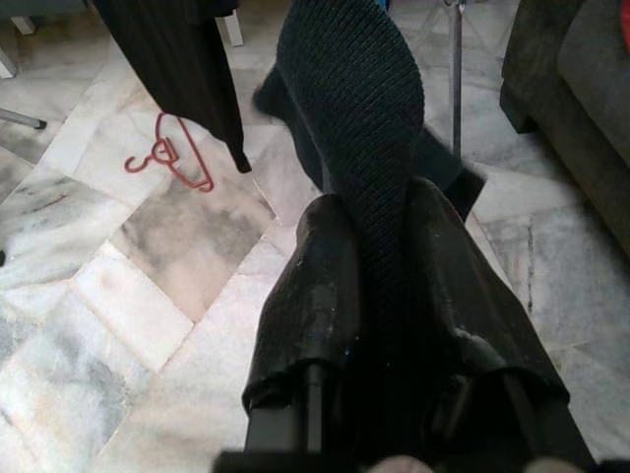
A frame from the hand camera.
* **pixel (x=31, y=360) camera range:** 75cm.
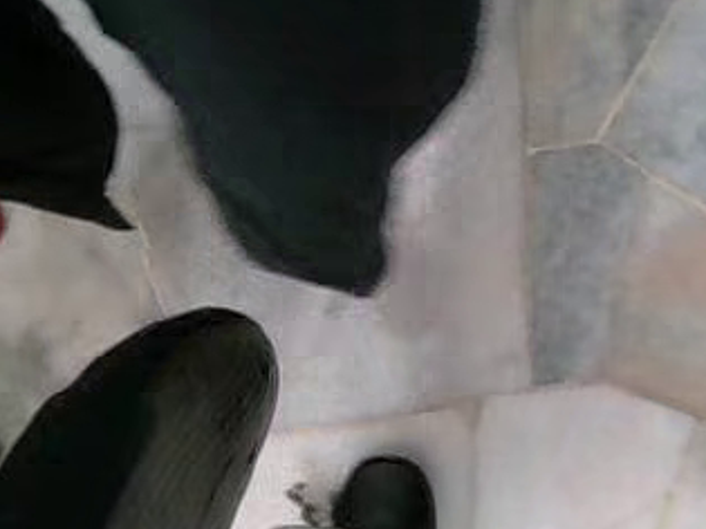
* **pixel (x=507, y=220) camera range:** 63cm.
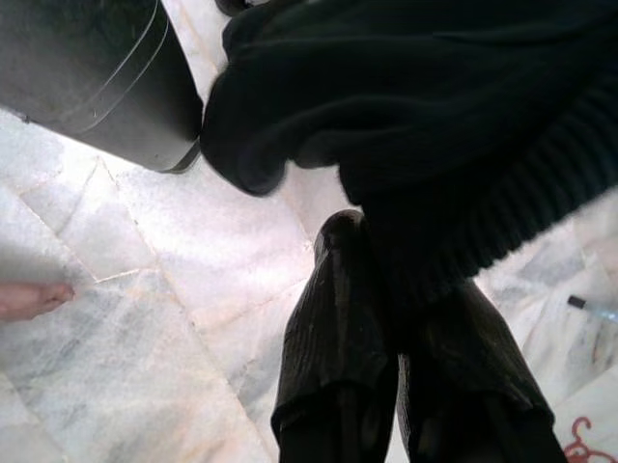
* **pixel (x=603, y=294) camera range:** 92cm.
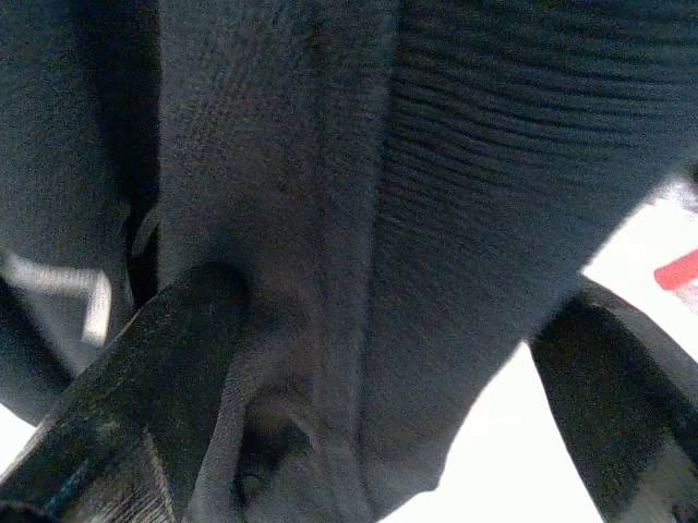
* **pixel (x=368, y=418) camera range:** 10cm.
